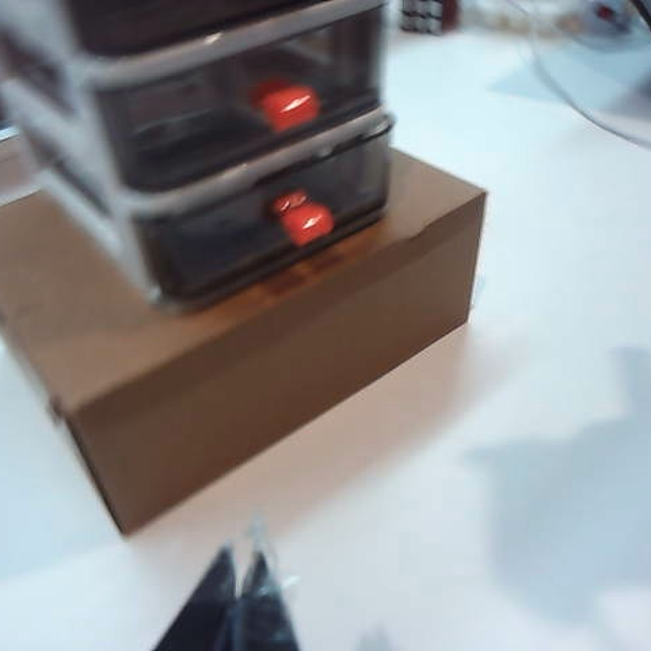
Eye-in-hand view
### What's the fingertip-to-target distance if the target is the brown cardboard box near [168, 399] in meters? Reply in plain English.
approx 0.169m

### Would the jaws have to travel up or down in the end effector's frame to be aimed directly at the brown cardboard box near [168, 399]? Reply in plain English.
Move down.

